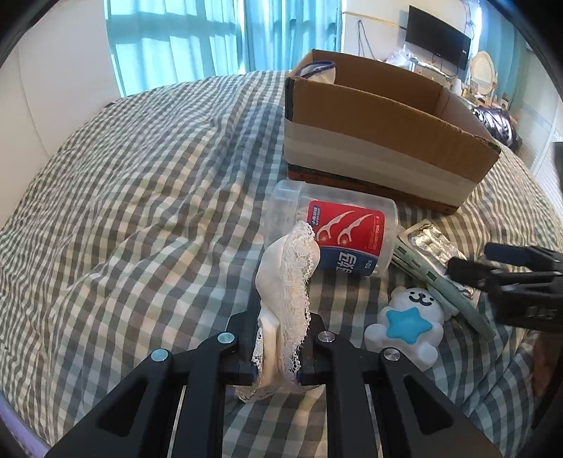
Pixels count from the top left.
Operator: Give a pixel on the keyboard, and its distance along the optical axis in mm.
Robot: not visible
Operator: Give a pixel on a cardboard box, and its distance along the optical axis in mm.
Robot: (380, 141), 149 mm
